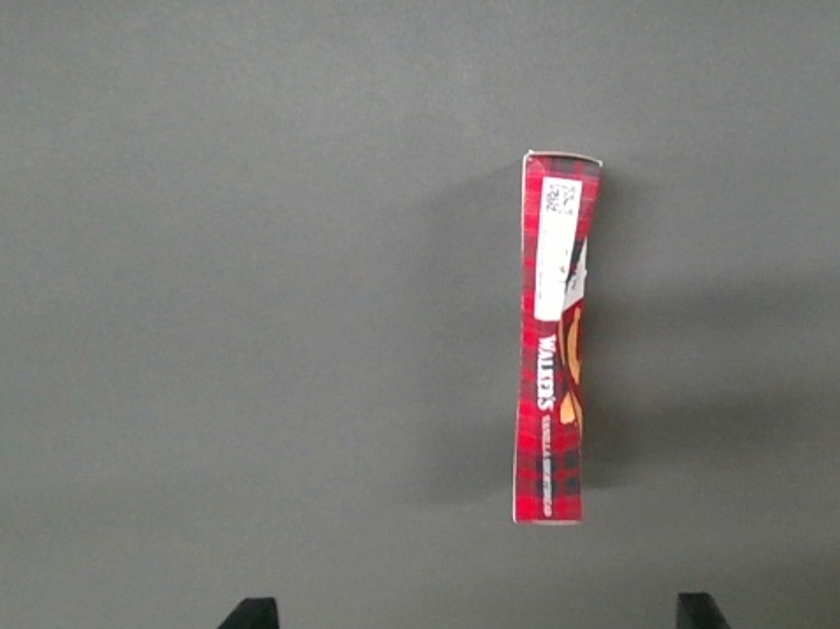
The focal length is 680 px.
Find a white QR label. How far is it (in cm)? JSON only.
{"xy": [559, 215], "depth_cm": 35.5}
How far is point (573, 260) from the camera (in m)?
0.362
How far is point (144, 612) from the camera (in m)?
0.563
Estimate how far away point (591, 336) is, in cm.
47.5
